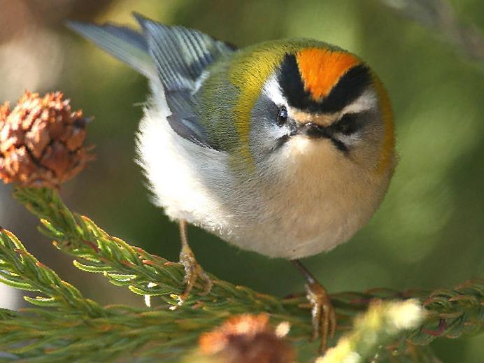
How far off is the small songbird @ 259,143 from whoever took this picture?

8.1 in.

